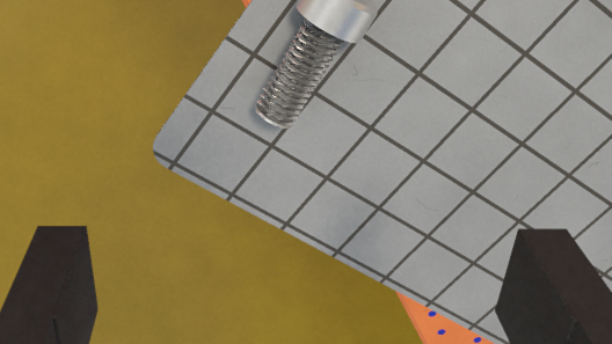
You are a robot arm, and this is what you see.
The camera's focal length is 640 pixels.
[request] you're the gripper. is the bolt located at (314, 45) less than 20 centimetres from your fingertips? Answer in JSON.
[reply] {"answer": true}
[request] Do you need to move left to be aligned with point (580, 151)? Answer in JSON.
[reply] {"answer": false}
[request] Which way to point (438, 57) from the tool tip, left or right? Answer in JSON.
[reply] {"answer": "right"}
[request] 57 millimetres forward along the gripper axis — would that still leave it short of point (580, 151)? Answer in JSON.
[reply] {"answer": true}
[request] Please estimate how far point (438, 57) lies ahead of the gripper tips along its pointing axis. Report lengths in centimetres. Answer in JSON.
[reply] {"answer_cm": 11.7}
